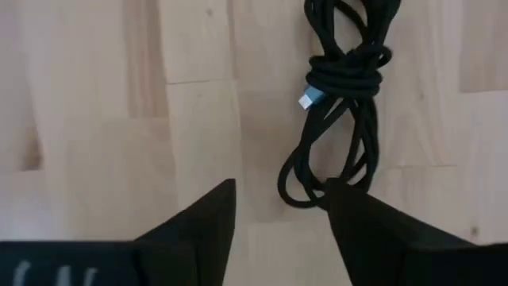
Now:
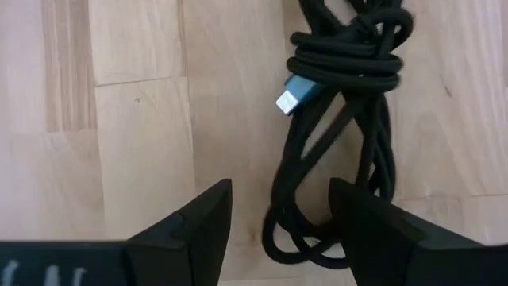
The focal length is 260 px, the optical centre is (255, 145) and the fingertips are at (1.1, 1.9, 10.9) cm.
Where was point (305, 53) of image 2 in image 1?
[317, 73]
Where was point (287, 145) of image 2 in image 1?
[305, 129]
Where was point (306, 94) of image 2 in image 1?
[317, 97]
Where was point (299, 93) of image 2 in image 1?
[313, 97]
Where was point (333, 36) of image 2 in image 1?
[336, 61]
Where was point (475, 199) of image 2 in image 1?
[434, 168]
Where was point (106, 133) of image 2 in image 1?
[176, 118]
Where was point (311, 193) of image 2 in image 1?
[322, 153]
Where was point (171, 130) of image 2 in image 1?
[224, 117]
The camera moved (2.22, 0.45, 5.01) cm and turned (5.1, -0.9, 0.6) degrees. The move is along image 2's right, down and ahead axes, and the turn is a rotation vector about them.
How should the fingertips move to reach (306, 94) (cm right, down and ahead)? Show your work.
In image 1: (317, 97)
Lens distortion: small
Without the rotation = (317, 97) rotated by (-5.1, 0.9, -0.6) degrees = (320, 120)
Shift in y = 120 - 94 = 26 px
Pixels from centre = 120 - 145 = -25 px
Depth = (focal length * move down - pixels from centre * move ahead) / shift = (260 * 0.45 - (-25) * 5.01) / 26 = (117 - (-125.25)) / 26 = 242.25 / 26 = 9.3 cm
Right of the camera = (x - centre x) * depth / focal length = (306 - 255) * 9.3 / 260 = 1.8 cm
Down from the camera = (y - centre y) * depth / focal length = (94 - 145) * 9.3 / 260 = -1.8 cm
Offset = (right, down, depth) - fingertips = (1.8, -1.8, 9.3) - (1.1, 1.9, 10.9) = (0.7, -3.7, -1.6) cm
Is that point where the fingertips would close? no
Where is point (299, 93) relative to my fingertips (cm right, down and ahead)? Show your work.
In image 1: (313, 97)
Lens distortion: small
Without the rotation = (313, 97) rotated by (-5.1, 0.9, -0.6) degrees = (316, 120)
Shift in y = 120 - 93 = 27 px
Pixels from centre = 120 - 145 = -25 px
Depth = (focal length * move down - pixels from centre * move ahead) / shift = (260 * 0.45 - (-25) * 5.01) / 27 = (117 - (-125.25)) / 27 = 242.25 / 27 = 9.0 cm
Right of the camera = (x - centre x) * depth / focal length = (299 - 255) * 9.0 / 260 = 1.5 cm
Down from the camera = (y - centre y) * depth / focal length = (93 - 145) * 9.0 / 260 = -1.8 cm
Offset = (right, down, depth) - fingertips = (1.5, -1.8, 9.0) - (1.1, 1.9, 10.9) = (0.4, -3.7, -1.9) cm
Is that point where the fingertips would close? no
